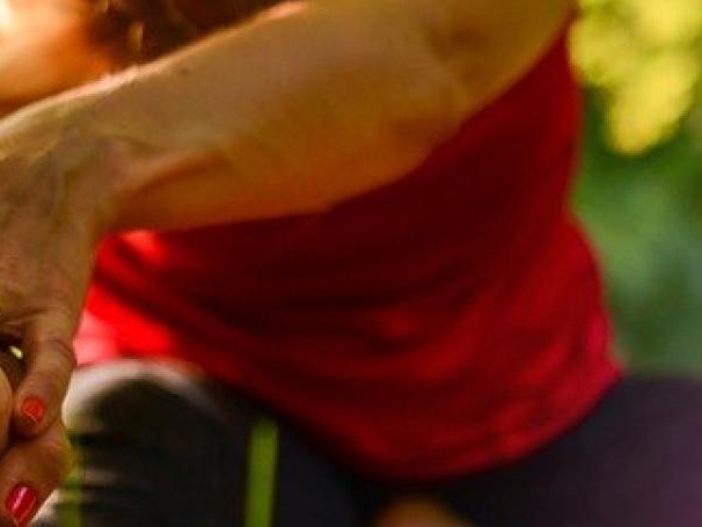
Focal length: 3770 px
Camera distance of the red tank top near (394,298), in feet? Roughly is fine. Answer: 7
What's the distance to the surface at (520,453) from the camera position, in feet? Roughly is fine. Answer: 8
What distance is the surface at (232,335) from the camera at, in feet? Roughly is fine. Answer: 7
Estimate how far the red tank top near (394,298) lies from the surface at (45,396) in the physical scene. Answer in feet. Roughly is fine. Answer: 2
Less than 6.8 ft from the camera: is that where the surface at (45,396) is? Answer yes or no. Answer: yes
